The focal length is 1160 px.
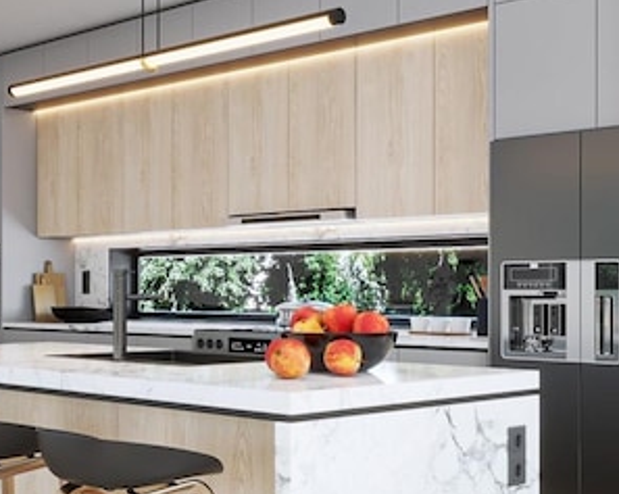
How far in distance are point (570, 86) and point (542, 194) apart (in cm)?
46

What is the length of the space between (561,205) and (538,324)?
511mm

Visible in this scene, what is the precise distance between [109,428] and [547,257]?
2282mm

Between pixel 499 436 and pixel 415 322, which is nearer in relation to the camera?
pixel 499 436

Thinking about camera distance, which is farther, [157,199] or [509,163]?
[157,199]

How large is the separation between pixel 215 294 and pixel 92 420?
3854 millimetres

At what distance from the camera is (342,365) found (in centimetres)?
302

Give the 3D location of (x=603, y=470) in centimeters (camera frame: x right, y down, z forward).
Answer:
(118, 90, 480)

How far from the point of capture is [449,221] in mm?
5815

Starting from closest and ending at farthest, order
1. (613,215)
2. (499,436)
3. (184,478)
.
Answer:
1. (184,478)
2. (499,436)
3. (613,215)

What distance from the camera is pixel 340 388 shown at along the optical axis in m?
2.78

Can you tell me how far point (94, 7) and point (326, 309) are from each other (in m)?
4.09

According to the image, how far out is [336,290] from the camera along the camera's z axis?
6706 mm

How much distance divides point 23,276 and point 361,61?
3.21 m

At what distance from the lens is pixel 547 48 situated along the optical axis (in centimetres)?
509

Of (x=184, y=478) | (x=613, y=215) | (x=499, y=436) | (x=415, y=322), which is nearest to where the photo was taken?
(x=184, y=478)

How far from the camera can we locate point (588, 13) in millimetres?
4975

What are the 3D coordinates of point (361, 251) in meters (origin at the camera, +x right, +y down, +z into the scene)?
(0.29, 0.03, 6.55)

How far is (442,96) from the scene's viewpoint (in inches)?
220

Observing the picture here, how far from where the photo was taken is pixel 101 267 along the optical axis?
8.02 metres

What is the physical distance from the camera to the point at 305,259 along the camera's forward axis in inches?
271

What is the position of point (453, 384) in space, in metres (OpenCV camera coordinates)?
(0.38, 0.36, 3.10)
